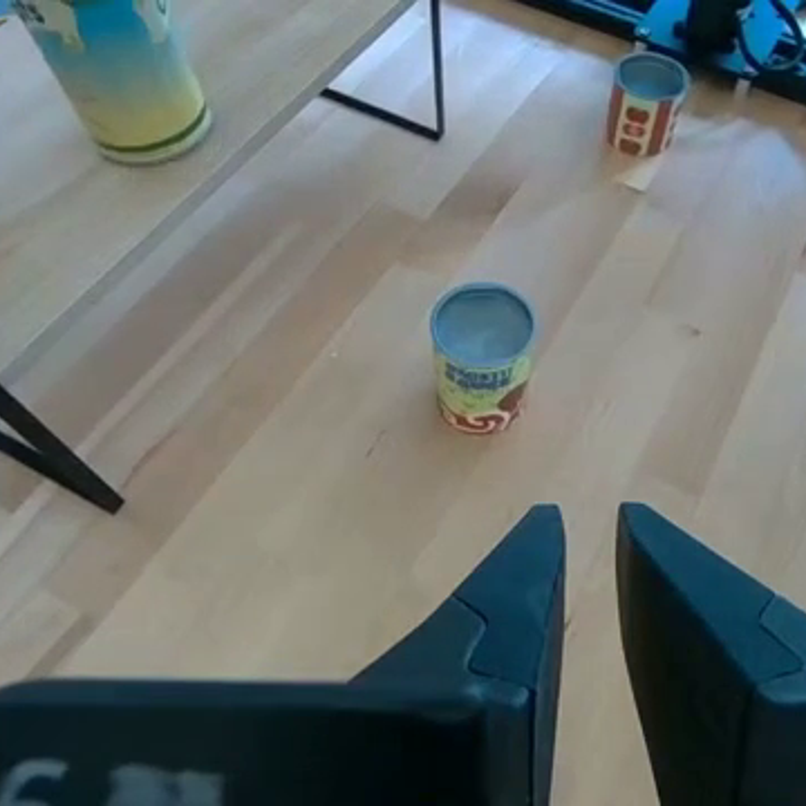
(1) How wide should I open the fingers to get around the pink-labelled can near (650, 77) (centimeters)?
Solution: 5.9 centimeters
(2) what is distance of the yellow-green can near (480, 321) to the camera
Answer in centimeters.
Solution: 44.5 centimeters
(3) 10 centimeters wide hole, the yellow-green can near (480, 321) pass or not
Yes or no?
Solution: yes
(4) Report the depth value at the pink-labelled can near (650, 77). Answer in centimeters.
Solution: 62.0 centimeters
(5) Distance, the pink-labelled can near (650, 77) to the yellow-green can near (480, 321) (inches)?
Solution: 12.7 inches
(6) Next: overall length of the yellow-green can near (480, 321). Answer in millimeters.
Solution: 99 millimeters
